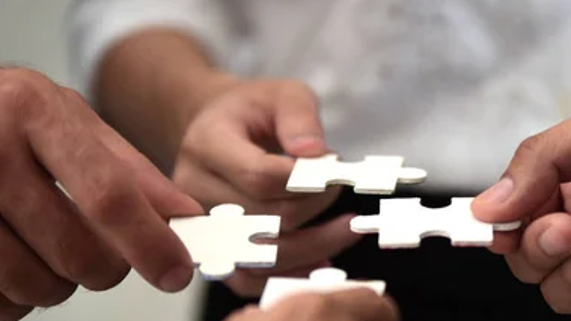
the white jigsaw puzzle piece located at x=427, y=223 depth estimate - 47.7 cm
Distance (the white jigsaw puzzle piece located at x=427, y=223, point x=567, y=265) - 5.6 cm
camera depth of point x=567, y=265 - 48.4 cm
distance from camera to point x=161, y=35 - 62.0 cm
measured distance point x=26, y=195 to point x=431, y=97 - 20.9 cm
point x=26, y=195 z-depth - 46.3 cm
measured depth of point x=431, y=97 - 60.5 cm
